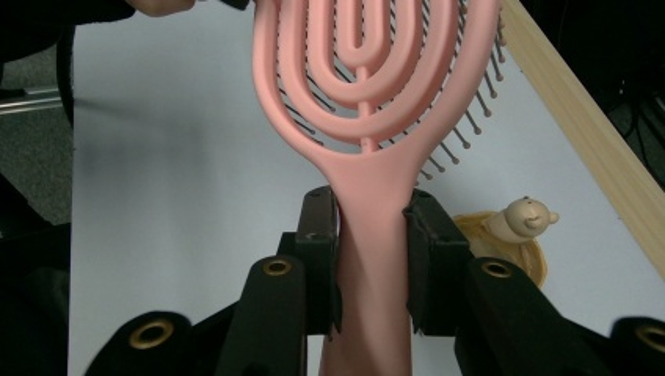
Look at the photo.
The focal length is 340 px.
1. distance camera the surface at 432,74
0.072 metres
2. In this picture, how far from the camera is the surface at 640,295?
0.308 metres
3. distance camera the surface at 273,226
0.307 metres
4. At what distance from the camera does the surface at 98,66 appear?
0.366 metres
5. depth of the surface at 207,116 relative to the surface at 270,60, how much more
0.263 metres
